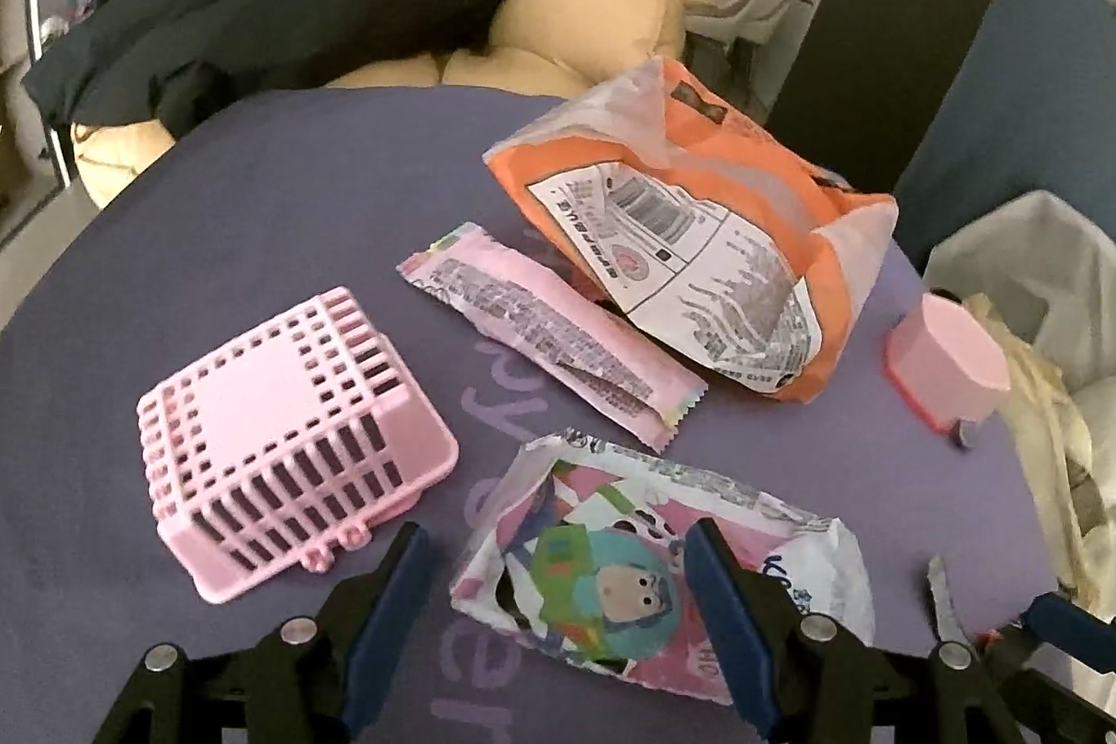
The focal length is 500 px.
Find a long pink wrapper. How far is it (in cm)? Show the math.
Position in the image: (554, 335)
Endpoints: (530, 360), (578, 291)
Size in pixels = √((578 - 530)² + (360 - 291)²) = 84 px
Actual size ≈ 2.8 cm
Distance = focal length × actual size / size in pixels = 500 × 2.8 / 84 = 16.7 cm
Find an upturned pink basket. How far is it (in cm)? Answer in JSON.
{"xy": [284, 429], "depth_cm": 10.1}
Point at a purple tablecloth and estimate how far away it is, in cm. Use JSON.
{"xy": [276, 217], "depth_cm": 20.2}
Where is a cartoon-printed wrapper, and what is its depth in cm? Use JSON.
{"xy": [644, 584], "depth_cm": 11.9}
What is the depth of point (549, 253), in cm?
20.7
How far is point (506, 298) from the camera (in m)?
0.17
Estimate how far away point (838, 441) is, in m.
0.17
